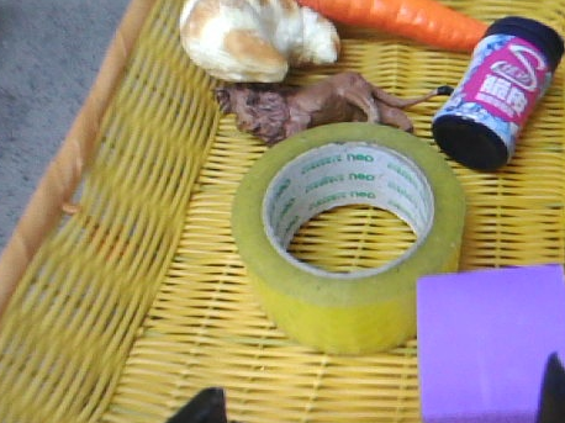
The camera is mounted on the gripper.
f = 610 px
between the yellow basket and the carrot which is further from camera
Format: JSON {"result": "carrot"}
Which is further off, the tape or the purple block? Format: JSON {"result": "tape"}
Before I do anything, I need to know how wide the small can is. (Unit: m) Round it. Format: JSON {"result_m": 0.04}
what's the real distance the small can at x=501, y=90 to the purple block at x=497, y=357
(Unit: m) Round it. Format: JSON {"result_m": 0.17}
how far the bread roll at x=255, y=31 from the yellow basket at x=106, y=301
(Unit: m) Round it. Format: JSON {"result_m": 0.16}
please estimate depth for the small can
(Unit: m) Round it. Format: JSON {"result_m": 0.33}
